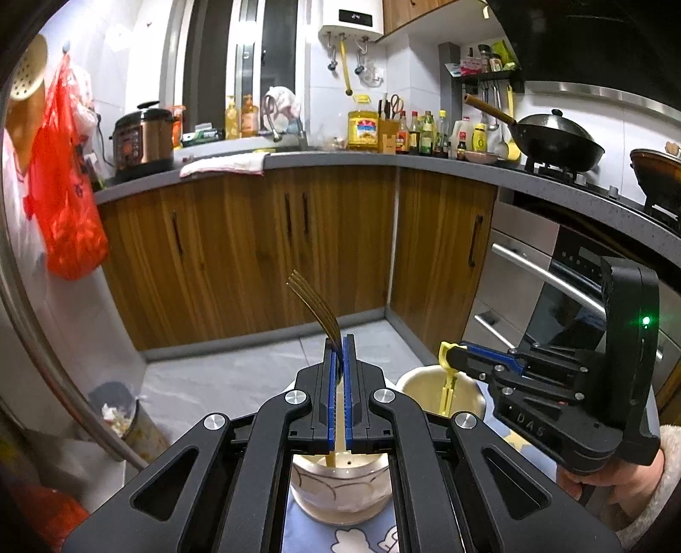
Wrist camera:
The scene depth at the cream ceramic holder seen at (341, 489) is 119 millimeters.
From the lens, point (521, 410) is about 104 millimeters away.
Between point (344, 60) and point (418, 231), the one that lies farther from the camera is point (344, 60).
The depth of point (457, 95) is 1075 millimeters.
Taking depth into account, point (344, 60) and the cream ceramic holder seen at (341, 489) are 1671 millimeters apart.
Point (490, 304) lies at roughly 641 millimeters from the camera.
In this image, the depth of point (487, 145) is roughly 1045 millimeters.
